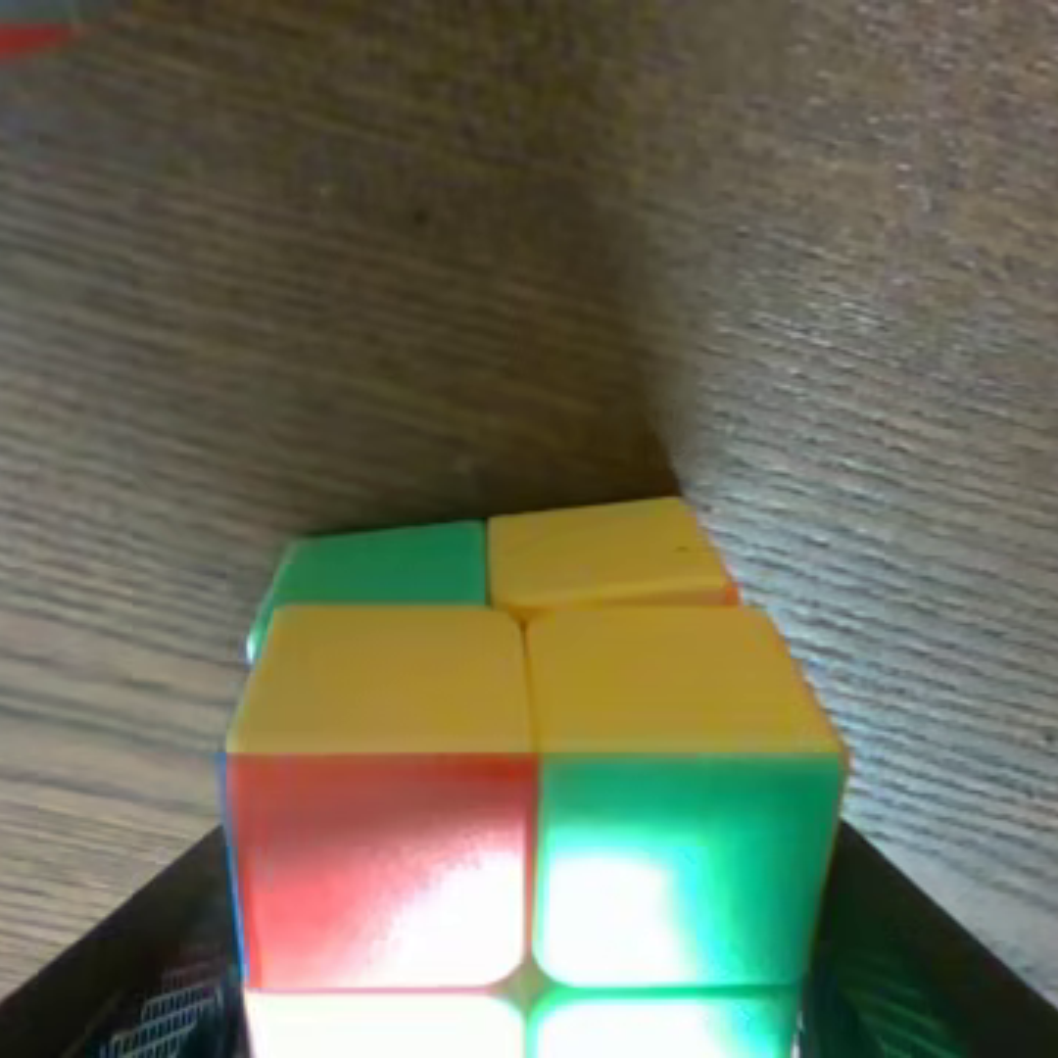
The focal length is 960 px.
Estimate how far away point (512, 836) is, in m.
0.07
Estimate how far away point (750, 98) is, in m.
0.11
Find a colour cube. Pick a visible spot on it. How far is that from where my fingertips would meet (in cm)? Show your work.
Where the fingertips would meet: pixel (498, 875), depth ~ 9.5 cm
Colour cube: pixel (539, 759), depth ~ 7.2 cm
Forward = object depth - fingertip depth = 7.2 - 9.5 = -2.3 cm
Right of the fingertips ~ 0.3 cm
Down from the fingertips ~ -1.7 cm
Straight-line distance = sqrt(forward**2 + right**2 + down**2) = sqrt((-2.3)**2 + 0.3**2 + (-1.7)**2) = 2.9 cm
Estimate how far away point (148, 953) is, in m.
0.07
